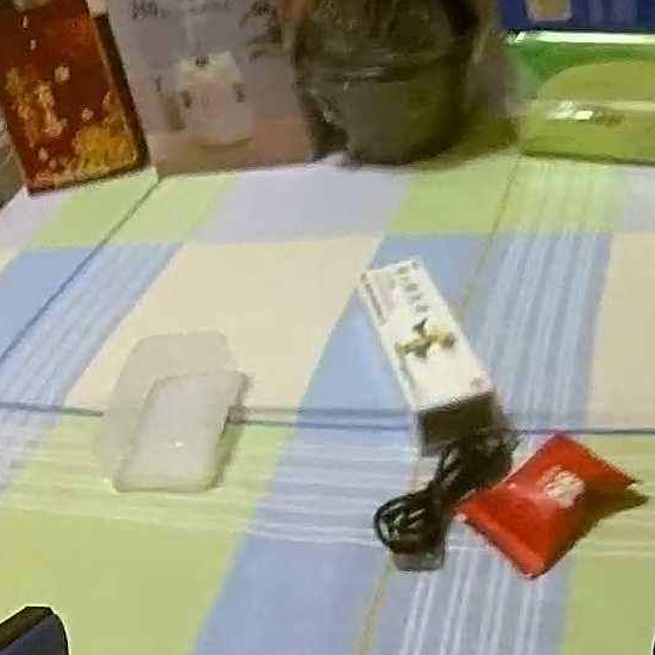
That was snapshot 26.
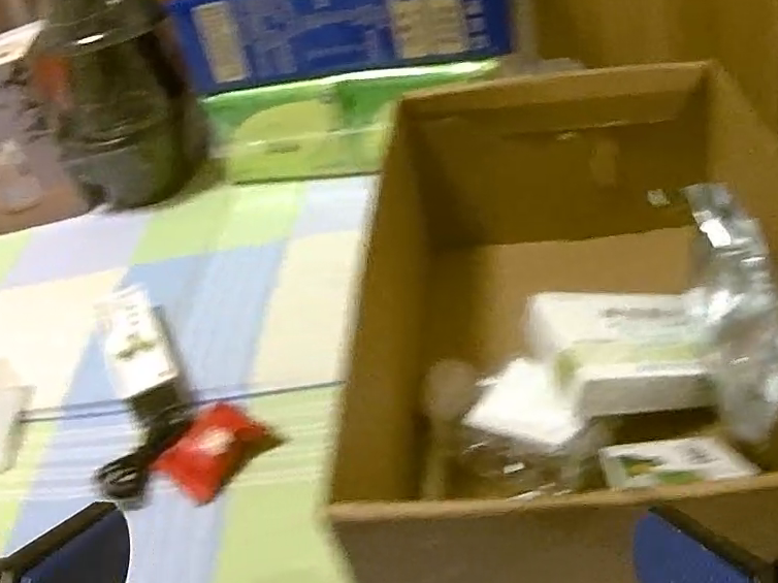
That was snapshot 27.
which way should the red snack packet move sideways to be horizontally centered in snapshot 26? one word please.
left
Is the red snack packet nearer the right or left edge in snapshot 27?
left
